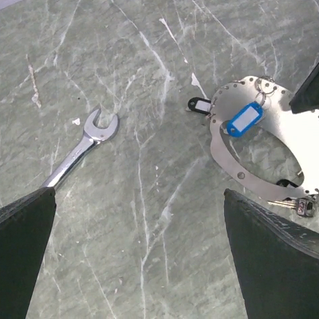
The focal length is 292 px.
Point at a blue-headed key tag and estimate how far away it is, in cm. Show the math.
Pixel: (243, 118)
Edge pixels: (228, 134), (260, 106)
Size in pixels = √((260 - 228)² + (134 - 106)²) = 43 px
Physical size ≈ 5.1 cm
Depth = focal length × physical size / size in pixels = 292 × 5.1 / 43 = 34.6 cm
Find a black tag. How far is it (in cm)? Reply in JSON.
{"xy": [198, 104], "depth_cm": 39.4}
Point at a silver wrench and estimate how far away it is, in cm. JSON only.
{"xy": [82, 146], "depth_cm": 39.9}
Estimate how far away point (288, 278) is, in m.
0.079
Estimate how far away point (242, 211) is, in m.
0.117
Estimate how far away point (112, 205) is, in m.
0.374
